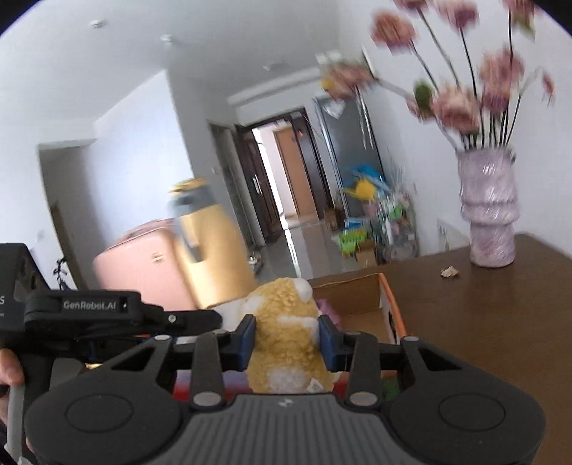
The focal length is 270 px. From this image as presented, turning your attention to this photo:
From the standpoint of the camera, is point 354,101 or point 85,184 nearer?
point 354,101

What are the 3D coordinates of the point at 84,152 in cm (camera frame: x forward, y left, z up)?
(278.1, 289.1, 149.0)

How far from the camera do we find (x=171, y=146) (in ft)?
8.480

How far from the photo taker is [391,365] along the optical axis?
0.090 metres

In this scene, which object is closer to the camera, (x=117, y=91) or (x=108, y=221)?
(x=117, y=91)

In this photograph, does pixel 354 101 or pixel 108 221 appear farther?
pixel 108 221

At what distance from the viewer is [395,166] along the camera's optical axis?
2.103 meters

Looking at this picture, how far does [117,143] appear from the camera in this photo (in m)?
2.665

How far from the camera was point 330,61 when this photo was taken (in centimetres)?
289.8

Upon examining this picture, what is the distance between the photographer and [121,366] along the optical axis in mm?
72

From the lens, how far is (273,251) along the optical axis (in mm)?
3914

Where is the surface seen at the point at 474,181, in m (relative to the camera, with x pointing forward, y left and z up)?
(0.394, -0.351, 0.139)

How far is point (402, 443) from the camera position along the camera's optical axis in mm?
43

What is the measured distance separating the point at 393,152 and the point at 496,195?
188.7 cm

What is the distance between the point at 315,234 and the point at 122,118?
329.0cm

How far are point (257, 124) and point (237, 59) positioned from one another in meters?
1.669

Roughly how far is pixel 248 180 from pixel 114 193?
2099 mm
